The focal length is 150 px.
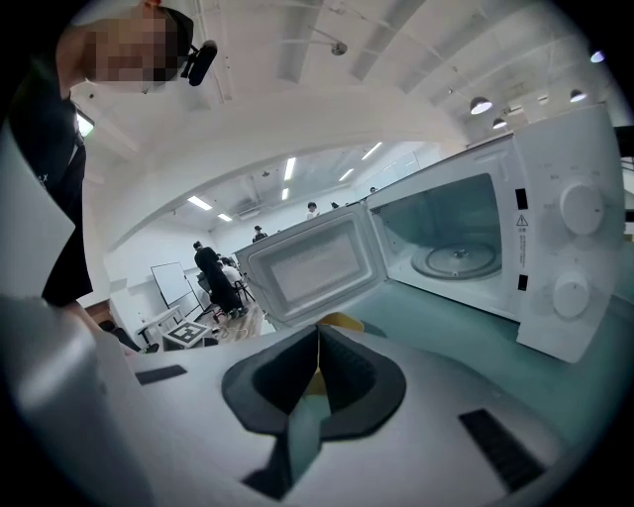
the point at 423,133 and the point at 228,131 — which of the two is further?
the point at 423,133

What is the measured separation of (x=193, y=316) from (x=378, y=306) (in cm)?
453.5

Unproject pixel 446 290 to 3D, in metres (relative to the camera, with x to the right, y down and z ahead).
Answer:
(0.243, 0.075, 0.234)

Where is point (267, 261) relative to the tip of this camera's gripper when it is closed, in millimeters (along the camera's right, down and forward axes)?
(-120, -29, 248)

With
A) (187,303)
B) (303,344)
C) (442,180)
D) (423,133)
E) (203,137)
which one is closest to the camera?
(303,344)

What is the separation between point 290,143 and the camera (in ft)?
6.08

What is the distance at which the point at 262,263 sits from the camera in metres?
0.35

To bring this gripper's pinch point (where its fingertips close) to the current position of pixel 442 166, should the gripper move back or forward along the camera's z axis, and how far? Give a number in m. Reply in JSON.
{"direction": "forward", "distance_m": 0.051}

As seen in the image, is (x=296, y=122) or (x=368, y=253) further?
(x=296, y=122)

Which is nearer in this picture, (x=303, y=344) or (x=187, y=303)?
(x=303, y=344)

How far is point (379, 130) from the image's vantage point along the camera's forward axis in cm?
226.4

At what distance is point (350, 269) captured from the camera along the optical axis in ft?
1.31

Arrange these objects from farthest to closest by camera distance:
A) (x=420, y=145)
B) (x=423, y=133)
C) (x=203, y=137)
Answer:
(x=420, y=145)
(x=423, y=133)
(x=203, y=137)

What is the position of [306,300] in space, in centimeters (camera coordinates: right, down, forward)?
(-3.6, 12.9, 38.5)

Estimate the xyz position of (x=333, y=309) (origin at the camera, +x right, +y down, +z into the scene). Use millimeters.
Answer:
(36, 155, 388)

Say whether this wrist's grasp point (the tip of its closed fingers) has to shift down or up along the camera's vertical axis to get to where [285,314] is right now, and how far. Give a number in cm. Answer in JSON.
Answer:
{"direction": "down", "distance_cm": 11.1}

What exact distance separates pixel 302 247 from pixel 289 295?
5.17 inches

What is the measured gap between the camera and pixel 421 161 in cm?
376.3

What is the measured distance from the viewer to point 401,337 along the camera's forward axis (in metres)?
0.23

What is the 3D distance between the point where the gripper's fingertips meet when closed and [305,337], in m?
0.02

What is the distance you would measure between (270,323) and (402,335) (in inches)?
12.28

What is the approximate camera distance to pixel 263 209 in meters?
4.79

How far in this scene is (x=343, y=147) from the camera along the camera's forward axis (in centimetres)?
221.4

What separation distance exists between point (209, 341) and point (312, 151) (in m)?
2.55

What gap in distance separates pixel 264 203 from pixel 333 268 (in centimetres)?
499.1

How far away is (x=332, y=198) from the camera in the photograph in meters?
4.93

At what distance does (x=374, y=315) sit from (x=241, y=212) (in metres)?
5.36
